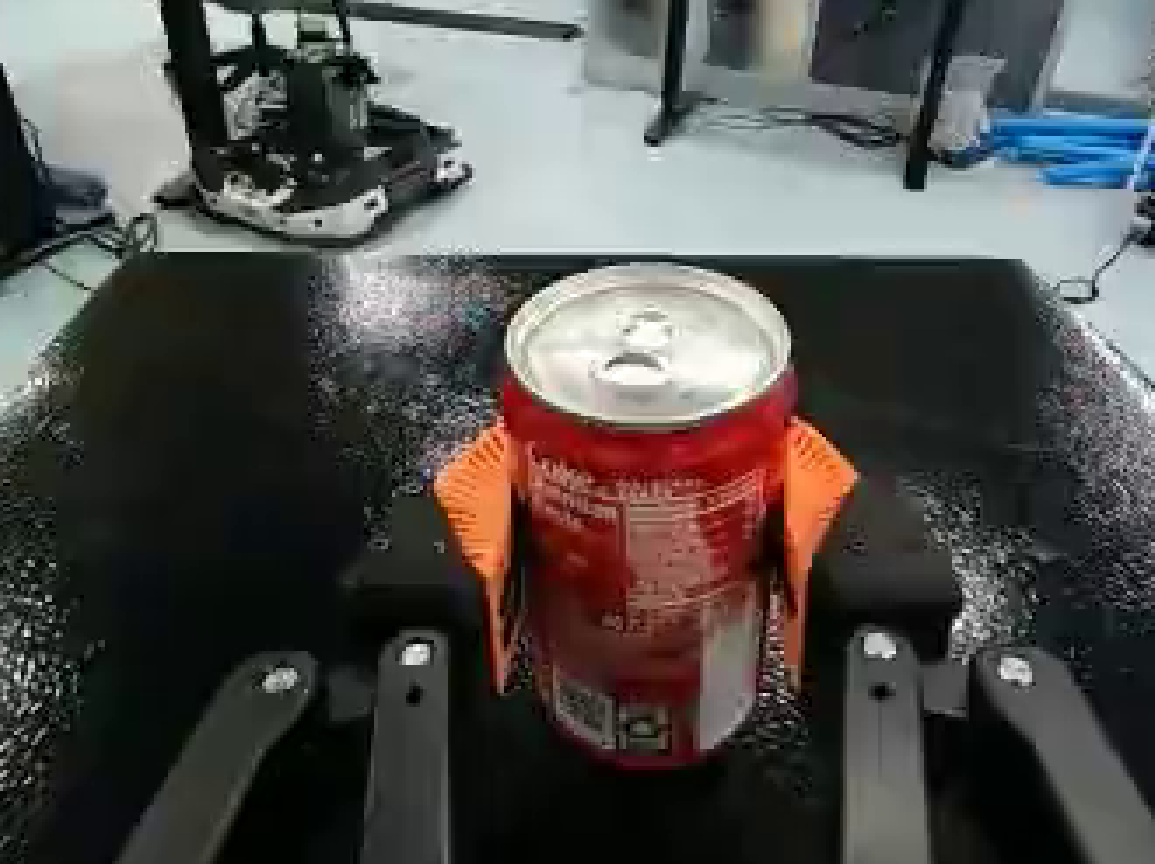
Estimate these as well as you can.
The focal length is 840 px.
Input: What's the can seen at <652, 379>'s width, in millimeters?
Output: 47 mm
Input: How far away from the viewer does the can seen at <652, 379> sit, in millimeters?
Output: 157 mm
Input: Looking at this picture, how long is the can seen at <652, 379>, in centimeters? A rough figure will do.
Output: 11 cm
